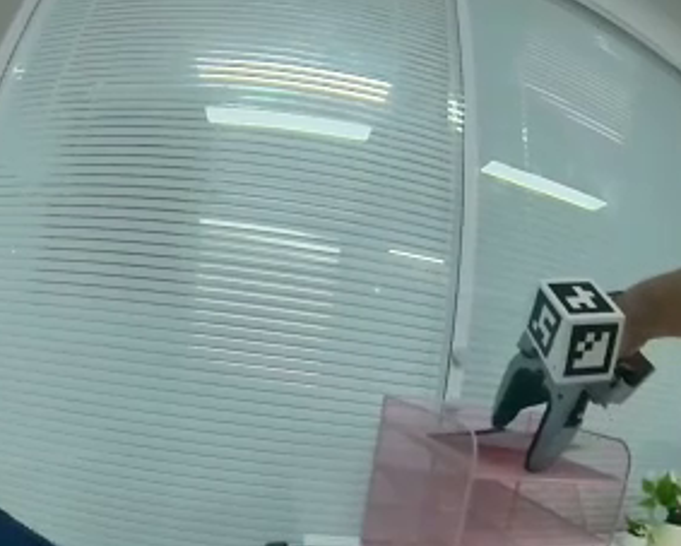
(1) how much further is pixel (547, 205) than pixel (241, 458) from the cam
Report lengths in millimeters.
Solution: 271
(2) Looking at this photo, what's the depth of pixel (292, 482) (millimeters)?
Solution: 582
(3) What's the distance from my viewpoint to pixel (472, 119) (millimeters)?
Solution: 865
